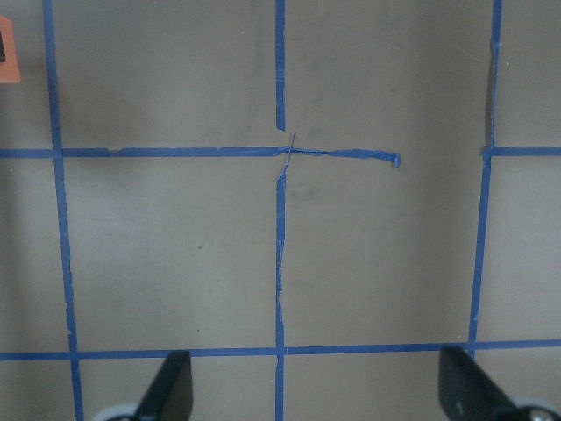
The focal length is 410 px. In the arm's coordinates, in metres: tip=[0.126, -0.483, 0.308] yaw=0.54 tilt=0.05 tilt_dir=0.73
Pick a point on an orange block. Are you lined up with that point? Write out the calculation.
Orange block: at (9, 67)
Where the gripper would land: (280, 237)
Error right in the picture ~ -0.249 m
Error up in the picture ~ 0.175 m
Picture right, in the arm's axes = (cos(yaw), sin(yaw)) = (cos(0.54), sin(0.54)) = (0.858, 0.514)
Picture up, in the arm's axes = (-sin(yaw), cos(yaw)) = (-0.514, 0.858)
Move = error right * picture right + error up * picture up = -0.249 * (0.858, 0.514) + 0.175 * (-0.514, 0.858) = (-0.304, 0.022) m
Target = tip + move = (0.126, -0.483) + (-0.304, 0.022) = (-0.178, -0.461) m
Distance to move = sqrt((-0.304)**2 + 0.022**2) = 0.305 m
Lined up (within 0.02 m)? 0.305 >= 0.02, so no
